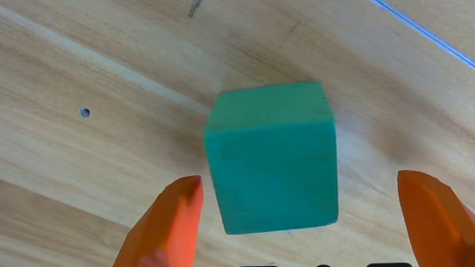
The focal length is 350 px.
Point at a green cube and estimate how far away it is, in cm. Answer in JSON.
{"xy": [272, 156], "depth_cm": 10.6}
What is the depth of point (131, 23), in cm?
12.4
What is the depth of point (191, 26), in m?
0.12
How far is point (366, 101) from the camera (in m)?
0.14
